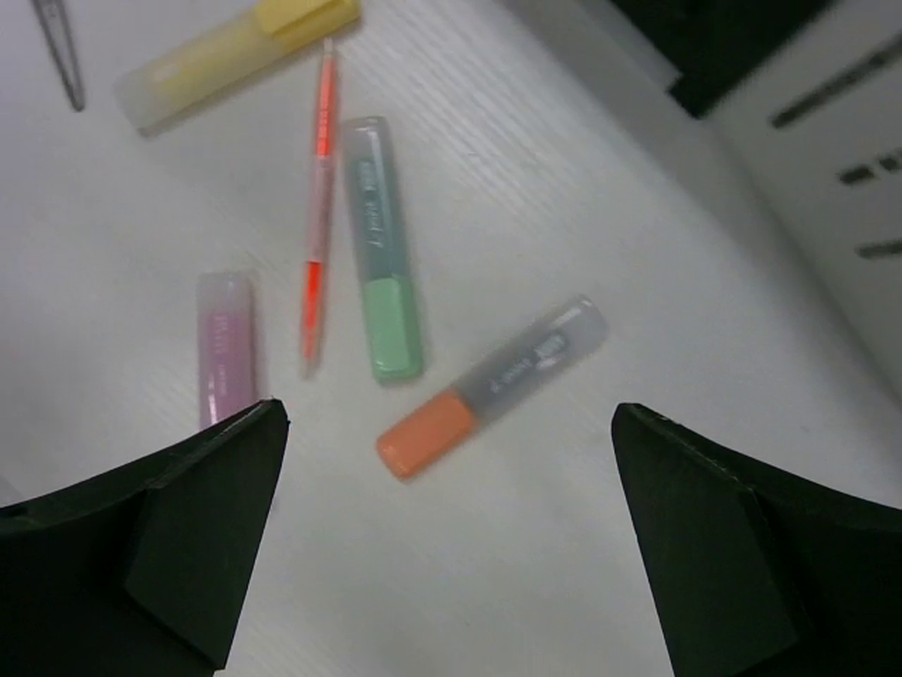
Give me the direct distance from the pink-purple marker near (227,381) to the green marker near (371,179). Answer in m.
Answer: 0.11 metres
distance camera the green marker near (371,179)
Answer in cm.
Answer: 24 centimetres
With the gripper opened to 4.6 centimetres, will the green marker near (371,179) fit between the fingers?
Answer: Yes
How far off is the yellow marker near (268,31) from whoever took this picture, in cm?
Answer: 24 centimetres
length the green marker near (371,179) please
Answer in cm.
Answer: 12 centimetres
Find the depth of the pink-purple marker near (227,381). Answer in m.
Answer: 0.25 metres
